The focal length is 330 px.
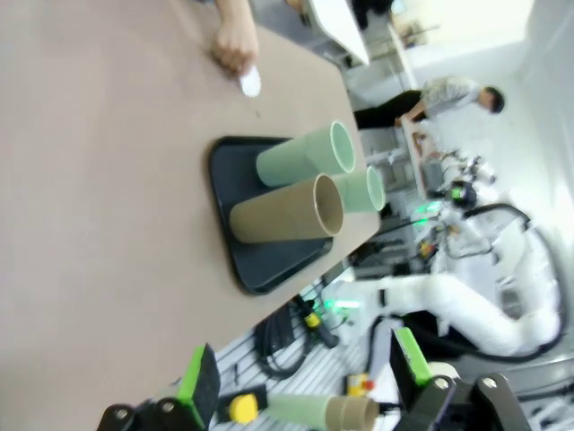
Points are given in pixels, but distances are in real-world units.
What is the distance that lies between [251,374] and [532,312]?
771 millimetres

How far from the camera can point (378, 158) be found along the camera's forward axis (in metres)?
2.28

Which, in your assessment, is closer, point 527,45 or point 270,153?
point 270,153

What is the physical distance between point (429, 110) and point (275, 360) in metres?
2.31

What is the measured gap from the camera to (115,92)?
35.6 cm

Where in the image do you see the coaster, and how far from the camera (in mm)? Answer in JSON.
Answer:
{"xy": [249, 83], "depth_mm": 601}

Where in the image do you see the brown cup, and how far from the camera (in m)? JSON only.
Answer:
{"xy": [287, 211], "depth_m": 0.424}

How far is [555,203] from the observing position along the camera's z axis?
3.38m

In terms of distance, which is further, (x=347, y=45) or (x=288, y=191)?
(x=347, y=45)

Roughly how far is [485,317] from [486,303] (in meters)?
0.04

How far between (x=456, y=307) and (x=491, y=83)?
4.37 m

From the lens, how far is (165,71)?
1.414 ft

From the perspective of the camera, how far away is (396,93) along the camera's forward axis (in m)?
3.82

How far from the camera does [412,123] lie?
2345 mm

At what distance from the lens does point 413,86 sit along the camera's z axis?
3324 millimetres

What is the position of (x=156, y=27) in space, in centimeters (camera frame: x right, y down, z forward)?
(-20.1, -30.2, 42.1)

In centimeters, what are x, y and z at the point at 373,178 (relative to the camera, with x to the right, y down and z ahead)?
(17.8, -8.7, 64.6)

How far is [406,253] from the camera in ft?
7.86

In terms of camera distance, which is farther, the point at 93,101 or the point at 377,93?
the point at 377,93
